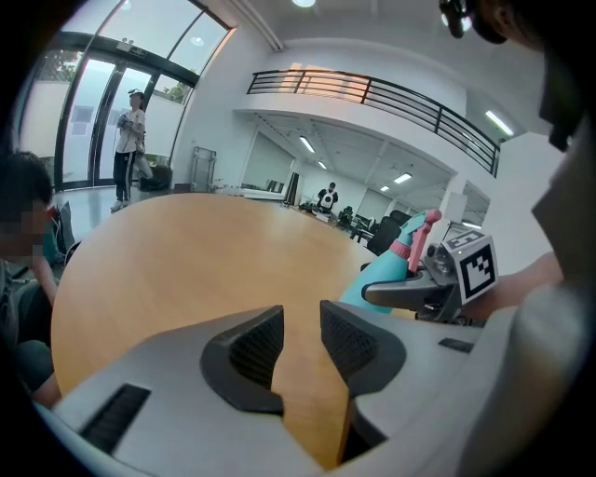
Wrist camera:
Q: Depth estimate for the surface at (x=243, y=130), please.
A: Around 3.40 m.
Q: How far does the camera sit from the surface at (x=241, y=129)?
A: Around 3.33 m.
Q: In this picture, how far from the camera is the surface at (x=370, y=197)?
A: Around 5.77 m.
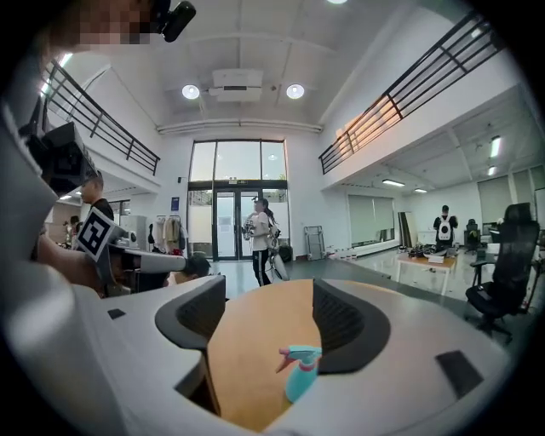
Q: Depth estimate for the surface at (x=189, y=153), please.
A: Around 3.86 m.
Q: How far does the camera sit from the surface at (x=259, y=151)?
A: Around 4.36 m.
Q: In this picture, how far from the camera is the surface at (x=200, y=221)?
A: Around 4.00 m.
